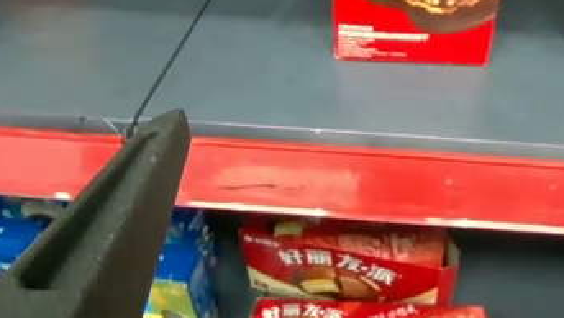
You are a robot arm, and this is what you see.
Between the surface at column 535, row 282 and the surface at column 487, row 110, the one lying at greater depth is the surface at column 535, row 282.
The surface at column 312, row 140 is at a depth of 30.5 centimeters.
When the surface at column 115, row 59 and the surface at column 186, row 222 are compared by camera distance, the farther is the surface at column 186, row 222.
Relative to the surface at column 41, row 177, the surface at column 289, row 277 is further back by 33.7 centimeters.
